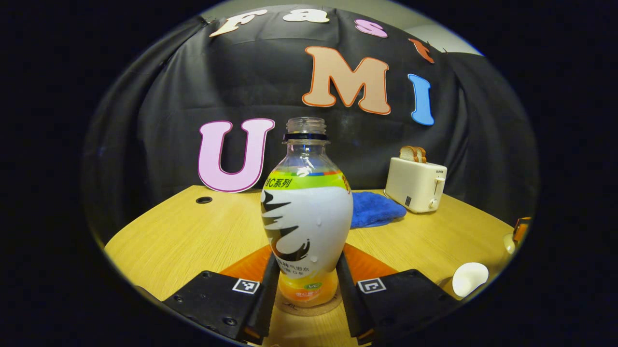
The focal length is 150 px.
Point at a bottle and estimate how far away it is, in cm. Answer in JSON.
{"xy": [305, 199], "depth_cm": 7.7}
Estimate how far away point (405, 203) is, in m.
0.38
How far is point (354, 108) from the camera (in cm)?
48.4
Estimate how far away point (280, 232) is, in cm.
8.1
